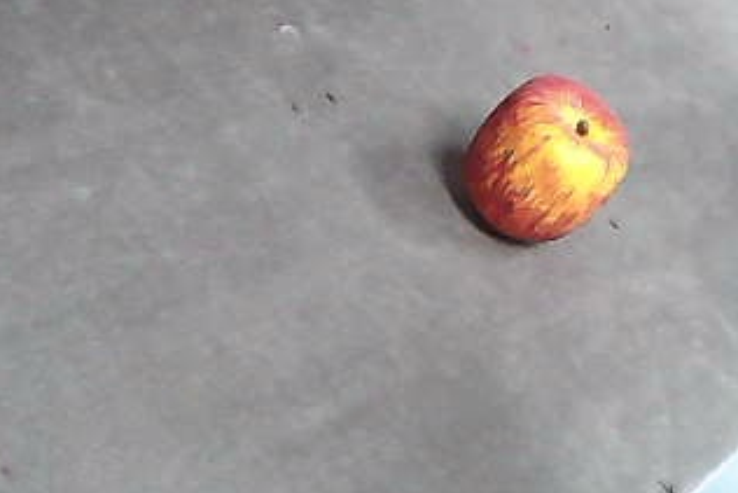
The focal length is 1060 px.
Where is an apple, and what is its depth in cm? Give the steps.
Pixel: (547, 157)
Edges: (486, 219), (604, 102)
Size in the image = √((604 - 486)² + (219 - 102)²) = 166 px
Physical size ≈ 7.8 cm
Distance = focal length · physical size / size in the image = 1060 · 7.8 / 166 = 49.8 cm
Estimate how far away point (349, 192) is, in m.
0.491
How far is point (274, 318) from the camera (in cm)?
42.9
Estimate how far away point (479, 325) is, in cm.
47.8
